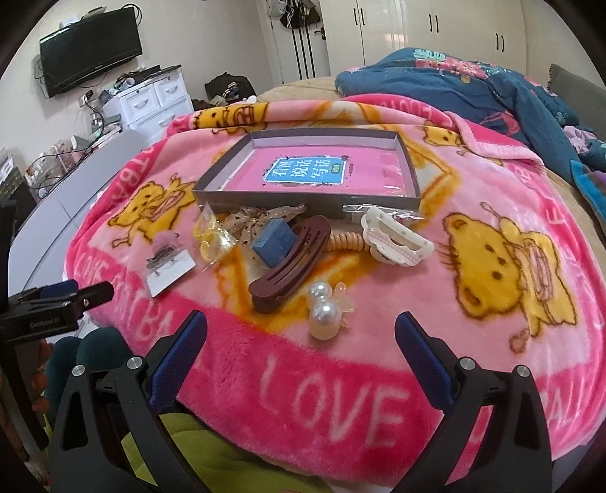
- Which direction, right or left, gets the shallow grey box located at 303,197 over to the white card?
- left
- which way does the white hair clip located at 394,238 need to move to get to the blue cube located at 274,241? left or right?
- left
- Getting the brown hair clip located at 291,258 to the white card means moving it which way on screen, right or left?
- left
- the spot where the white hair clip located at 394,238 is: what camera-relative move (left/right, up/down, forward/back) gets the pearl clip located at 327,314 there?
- 0.068 m to the right, then 0.058 m up, then 0.039 m forward
